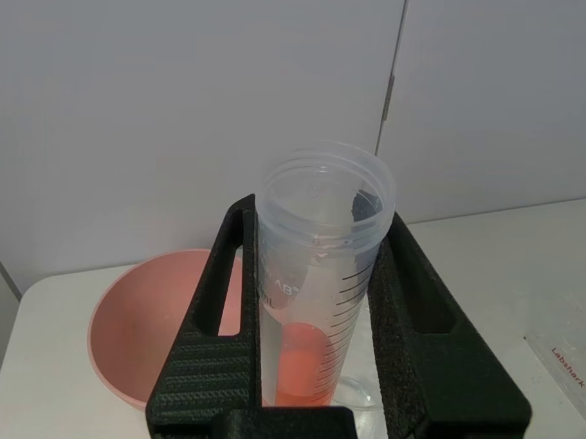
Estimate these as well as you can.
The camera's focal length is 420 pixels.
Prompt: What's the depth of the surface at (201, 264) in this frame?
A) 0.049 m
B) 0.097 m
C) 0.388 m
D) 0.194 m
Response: C) 0.388 m

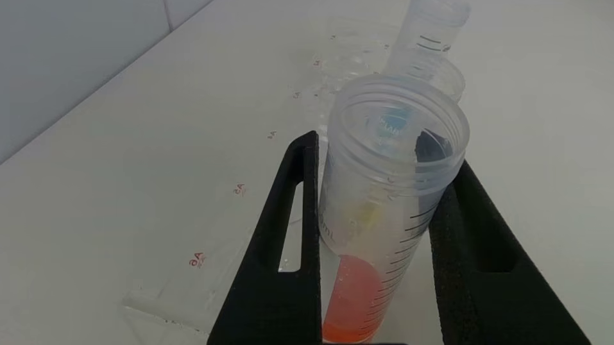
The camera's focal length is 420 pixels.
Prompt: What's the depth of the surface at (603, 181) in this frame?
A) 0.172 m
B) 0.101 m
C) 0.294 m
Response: C) 0.294 m

